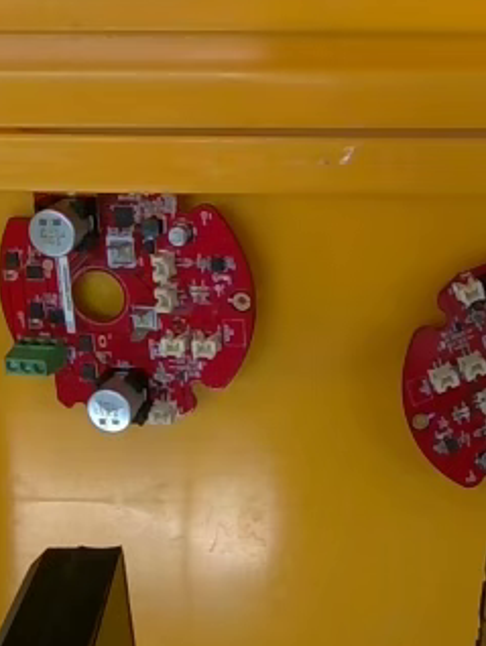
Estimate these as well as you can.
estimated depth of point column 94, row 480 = 31.8 centimeters.
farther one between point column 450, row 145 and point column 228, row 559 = Point column 228, row 559.
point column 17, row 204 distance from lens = 27.6 centimeters.
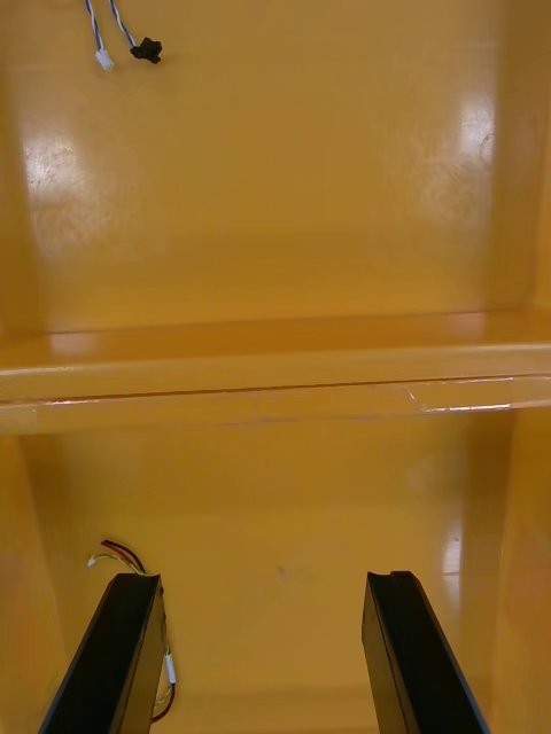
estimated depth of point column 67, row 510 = 28.6 centimeters.
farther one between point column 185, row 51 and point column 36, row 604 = Point column 36, row 604.
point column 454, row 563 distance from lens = 30.0 centimeters.
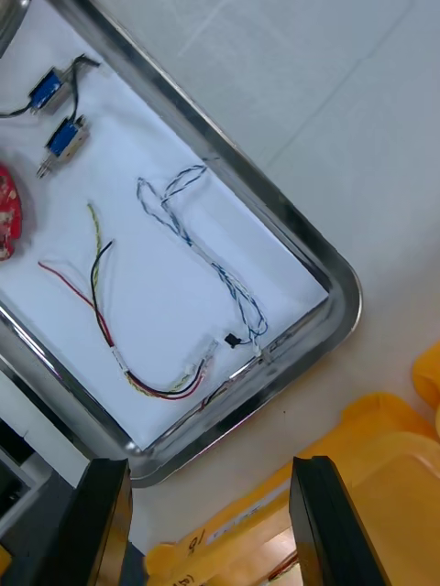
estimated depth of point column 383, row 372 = 26.7 centimeters.
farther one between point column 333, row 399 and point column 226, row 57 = Point column 333, row 399.
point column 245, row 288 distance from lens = 27.0 centimeters.
